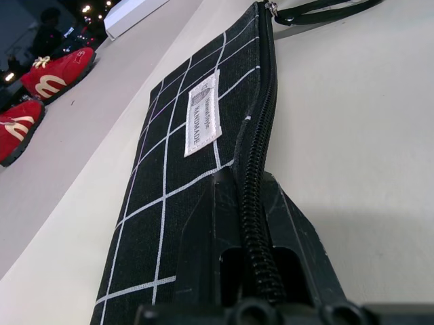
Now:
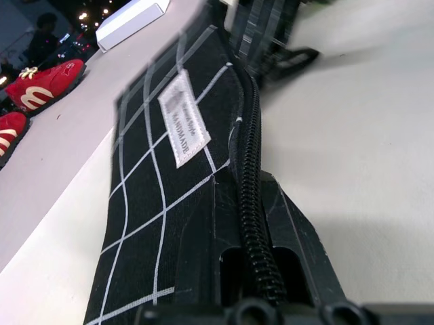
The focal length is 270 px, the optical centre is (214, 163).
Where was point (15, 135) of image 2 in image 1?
[32, 121]
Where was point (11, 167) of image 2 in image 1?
[31, 151]
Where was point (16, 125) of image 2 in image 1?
[33, 112]
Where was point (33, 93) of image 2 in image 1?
[47, 82]
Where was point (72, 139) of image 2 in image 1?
[90, 120]
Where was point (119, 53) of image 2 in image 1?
[127, 40]
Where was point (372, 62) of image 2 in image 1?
[374, 21]
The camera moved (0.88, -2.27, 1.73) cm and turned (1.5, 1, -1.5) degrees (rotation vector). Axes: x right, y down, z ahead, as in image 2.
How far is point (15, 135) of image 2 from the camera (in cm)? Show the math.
Match in image 1: (32, 121)
Lens distortion: small
Without the rotation = (32, 121) rotated by (-1.5, -1, 1.5) degrees = (27, 123)
Shift in x = 27 - 15 = 12 px
Pixels from centre = 27 - 214 = -187 px
Depth = (focal length * move right - pixels from centre * move ahead) / shift = (270 * 0.88 - (-187) * 1.73) / 12 = (237.6 - (-323.51)) / 12 = 561.11 / 12 = 46.8 cm
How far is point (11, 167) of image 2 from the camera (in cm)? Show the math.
Match in image 1: (31, 151)
Lens distortion: small
Without the rotation = (31, 151) rotated by (-1.5, -1, 1.5) degrees = (25, 153)
Shift in x = 25 - 11 = 14 px
Pixels from centre = 25 - 214 = -189 px
Depth = (focal length * move right - pixels from centre * move ahead) / shift = (270 * 0.88 - (-189) * 1.73) / 14 = (237.6 - (-326.97)) / 14 = 564.57 / 14 = 40.3 cm
